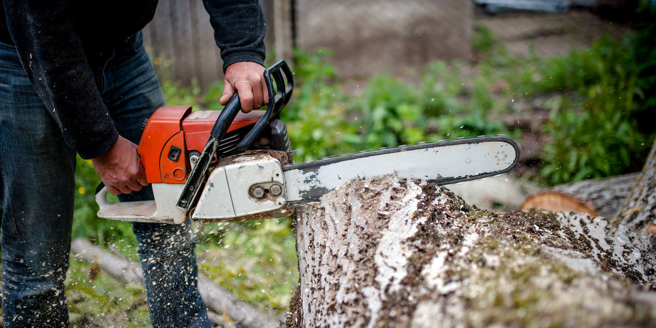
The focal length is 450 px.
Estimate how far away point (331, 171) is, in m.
0.949
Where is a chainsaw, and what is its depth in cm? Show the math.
Pixel: (266, 165)
Endpoints: (99, 188), (519, 152)
Apparent size = sqrt((519 - 99)^2 + (188 - 152)^2) = 422 px
Real size: about 88.6 cm
Distance = focal length * real size / apparent size = 450 * 88.6 / 422 = 94.5 cm
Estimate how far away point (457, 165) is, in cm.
94.9
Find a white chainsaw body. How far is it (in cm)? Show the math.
Pixel: (215, 197)
Endpoints: (98, 216), (283, 180)
Apparent size = sqrt((283 - 98)^2 + (216 - 180)^2) = 188 px
Real size: about 39.4 cm
Distance = focal length * real size / apparent size = 450 * 39.4 / 188 = 94.3 cm
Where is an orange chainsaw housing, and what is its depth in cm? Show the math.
Pixel: (179, 140)
Endpoints: (141, 162), (263, 111)
Apparent size = sqrt((263 - 141)^2 + (162 - 111)^2) = 132 px
Real size: about 27.5 cm
Distance = focal length * real size / apparent size = 450 * 27.5 / 132 = 93.8 cm
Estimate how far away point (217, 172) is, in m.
0.913
